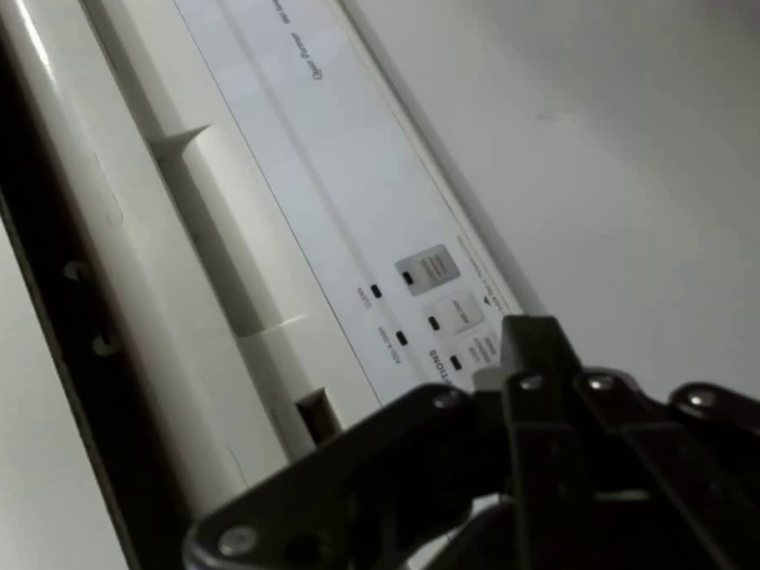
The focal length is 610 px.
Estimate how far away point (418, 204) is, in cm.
27.0
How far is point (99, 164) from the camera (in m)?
0.22
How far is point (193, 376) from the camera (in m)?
0.20
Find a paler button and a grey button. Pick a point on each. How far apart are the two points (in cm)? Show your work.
Paler button: pixel (459, 313), depth ≈ 25.3 cm
Grey button: pixel (439, 265), depth ≈ 26.0 cm
Offset across the image ≈ 2.1 cm
Depth offset = 26.0 − 25.3 = 0.7 cm
Straight-line distance = √(offset across the image² + depth offset²) = √(2.1² + 0.7²) = 2.2 cm
